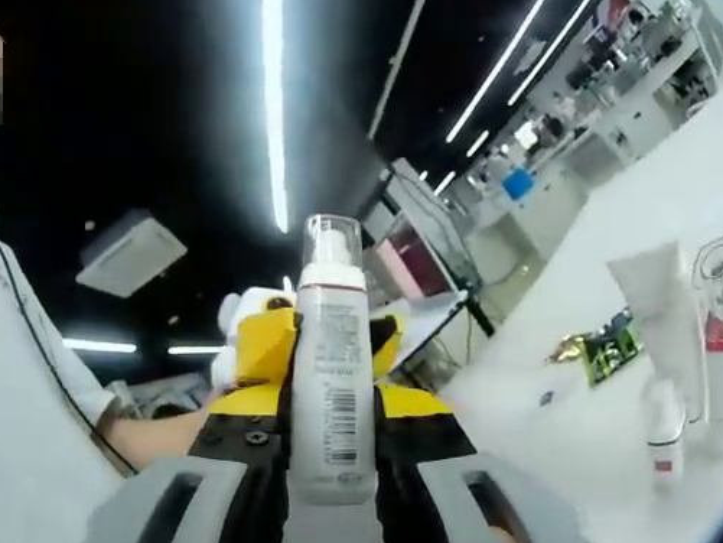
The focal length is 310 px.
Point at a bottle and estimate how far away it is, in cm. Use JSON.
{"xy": [331, 465], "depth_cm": 7.8}
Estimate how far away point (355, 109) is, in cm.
313.7
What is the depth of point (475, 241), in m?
3.455
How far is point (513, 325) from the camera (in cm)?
60.9
